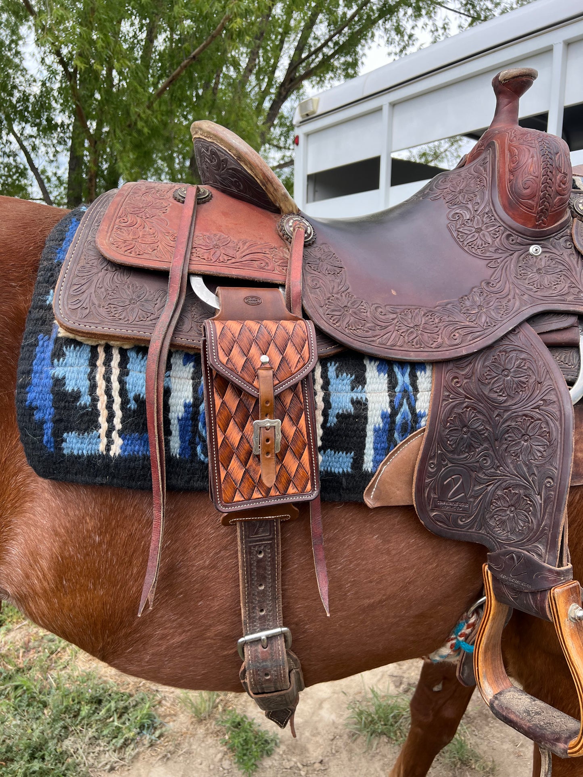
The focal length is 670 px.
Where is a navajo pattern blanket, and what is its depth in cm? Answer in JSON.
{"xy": [113, 405], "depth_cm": 83.9}
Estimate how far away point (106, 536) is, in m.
0.856
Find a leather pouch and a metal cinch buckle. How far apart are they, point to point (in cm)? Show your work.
Leather pouch: at (243, 412), depth ≈ 81.9 cm
Metal cinch buckle: at (264, 638), depth ≈ 87.3 cm
Difference in the image plane ≈ 29.9 cm
Depth difference = 87.3 - 81.9 = 5.4 cm
Distance = √(difference in the image plane² + depth difference²) = √(29.9² + 5.4²) = 30.4 cm
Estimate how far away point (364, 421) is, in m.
0.889
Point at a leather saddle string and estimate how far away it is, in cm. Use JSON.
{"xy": [156, 385], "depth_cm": 80.1}
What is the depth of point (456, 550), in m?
0.945
